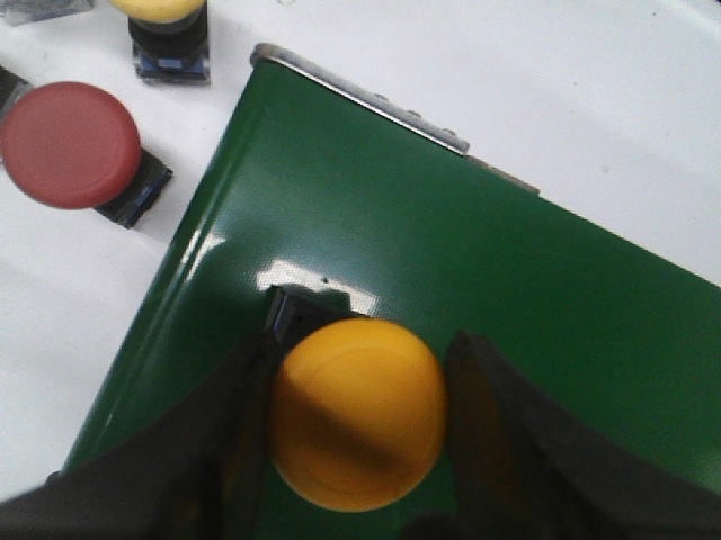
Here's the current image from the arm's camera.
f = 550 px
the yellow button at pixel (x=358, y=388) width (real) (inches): 1.4
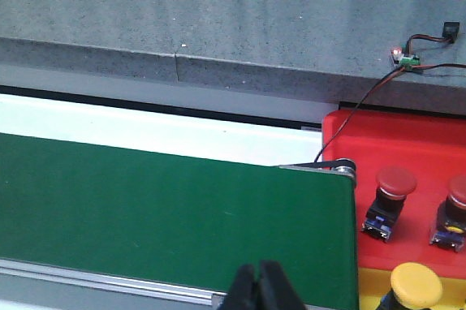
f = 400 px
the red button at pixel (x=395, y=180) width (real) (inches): 1.4
